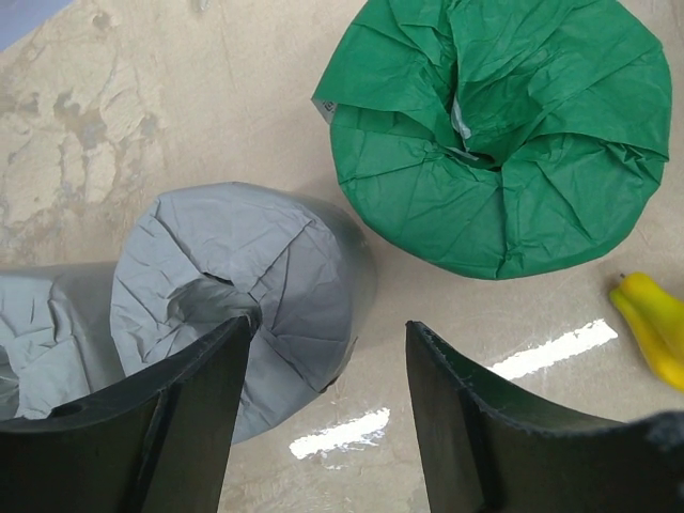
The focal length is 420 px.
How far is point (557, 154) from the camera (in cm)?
13.5
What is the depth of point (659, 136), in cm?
13.1
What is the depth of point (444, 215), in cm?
14.6
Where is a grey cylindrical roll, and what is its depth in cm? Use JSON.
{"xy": [215, 251], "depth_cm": 15.9}
